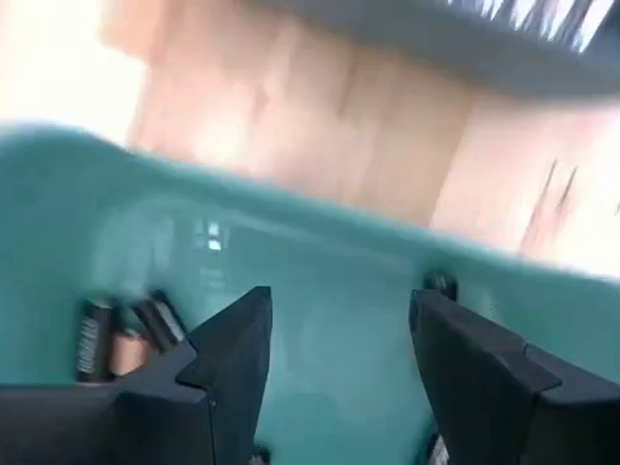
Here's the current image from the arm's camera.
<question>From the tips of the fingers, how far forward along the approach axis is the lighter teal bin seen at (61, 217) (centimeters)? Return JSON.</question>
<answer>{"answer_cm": 3.6}</answer>
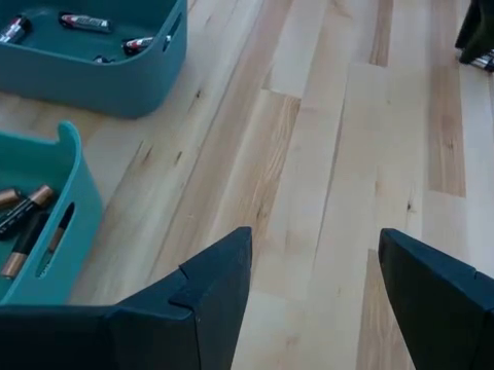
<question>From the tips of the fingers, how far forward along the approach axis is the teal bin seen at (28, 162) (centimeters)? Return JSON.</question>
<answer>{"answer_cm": 14.9}</answer>
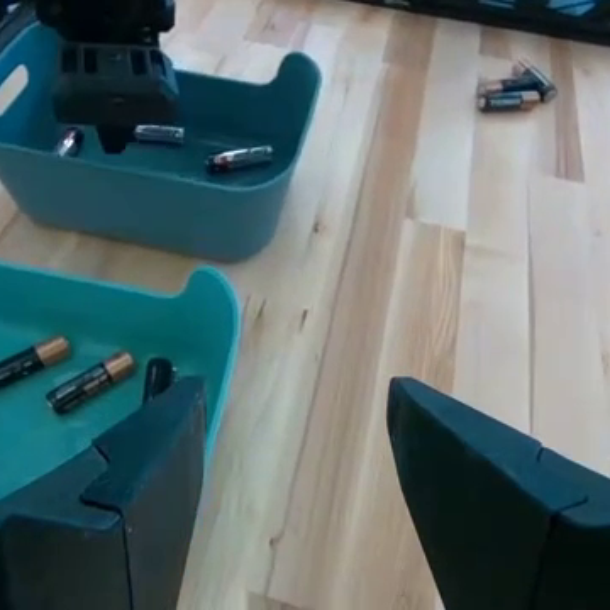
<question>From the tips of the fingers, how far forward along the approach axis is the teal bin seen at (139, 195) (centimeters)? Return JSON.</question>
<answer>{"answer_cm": 22.2}</answer>
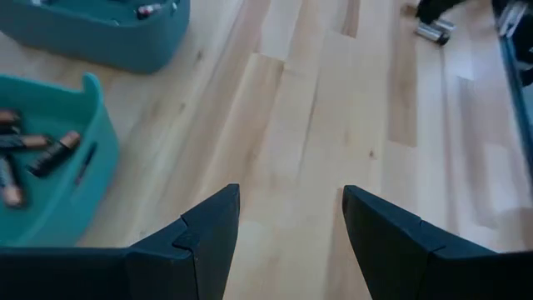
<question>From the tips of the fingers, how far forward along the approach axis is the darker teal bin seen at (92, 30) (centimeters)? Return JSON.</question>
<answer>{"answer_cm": 16.5}</answer>
